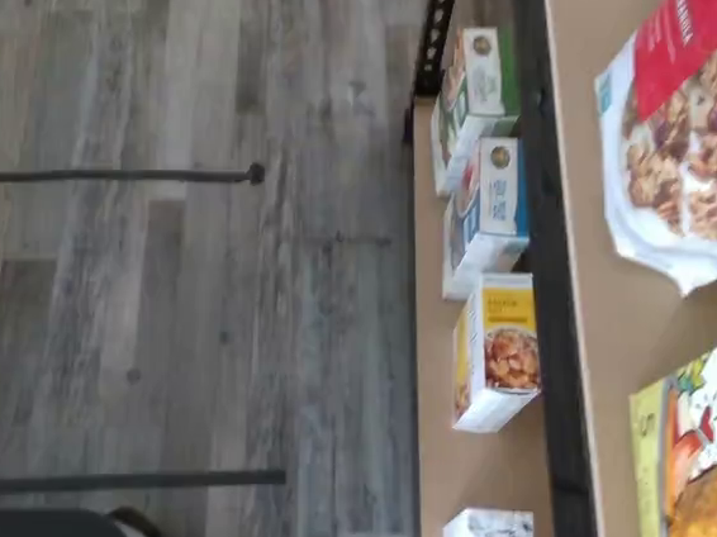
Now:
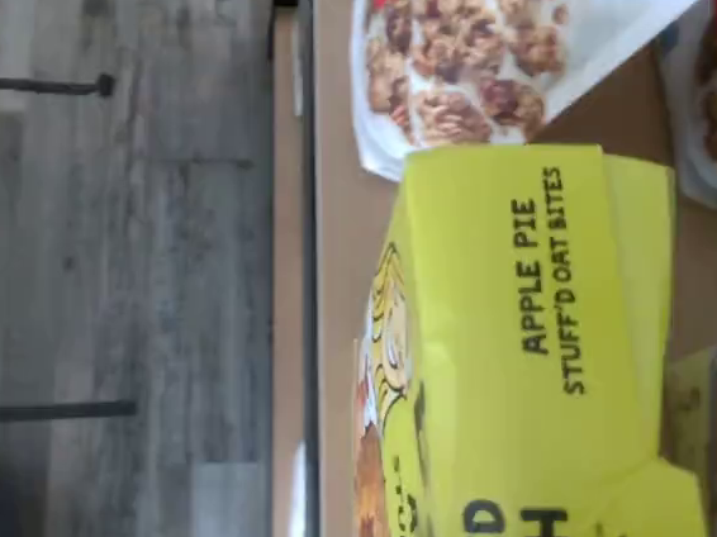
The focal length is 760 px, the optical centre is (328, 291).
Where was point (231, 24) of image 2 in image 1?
[369, 113]
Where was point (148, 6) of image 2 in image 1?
[294, 102]
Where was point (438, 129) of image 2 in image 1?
[709, 222]
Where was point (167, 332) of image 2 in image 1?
[313, 403]
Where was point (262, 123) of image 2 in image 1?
[400, 205]
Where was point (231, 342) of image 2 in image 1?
[374, 414]
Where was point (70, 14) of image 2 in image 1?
[224, 111]
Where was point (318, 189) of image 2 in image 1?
[574, 274]
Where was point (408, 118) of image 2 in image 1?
[677, 212]
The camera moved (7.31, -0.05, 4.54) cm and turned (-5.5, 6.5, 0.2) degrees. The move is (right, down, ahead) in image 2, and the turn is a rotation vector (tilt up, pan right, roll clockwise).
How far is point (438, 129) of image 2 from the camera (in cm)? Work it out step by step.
In image 1: (709, 222)
Lens distortion: small
With the camera's turn undone = (709, 222) rotated by (5.5, -6.5, -0.2) degrees = (610, 152)
Disparity in x = 610 - 438 = 172 px
Pixels from centre = 610 - 328 = 282 px
Depth = (focal length * move right - pixels from centre * move ahead) / disparity = (760 * 7.31 - 282 * 4.54) / 172 = (5555.6 - 1280.28) / 172 = 4275.32 / 172 = 24.9 cm
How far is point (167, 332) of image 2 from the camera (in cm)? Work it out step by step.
In image 1: (313, 403)
Lens distortion: small
With the camera's turn undone = (313, 403) rotated by (5.5, -6.5, -0.2) degrees = (227, 330)
Disparity in x = 227 - 167 = 60 px
Pixels from centre = 227 - 328 = -101 px
Depth = (focal length * move right - pixels from centre * move ahead) / disparity = (760 * 7.31 - (-101) * 4.54) / 60 = (5555.6 - (-458.54)) / 60 = 6014.14 / 60 = 100.2 cm
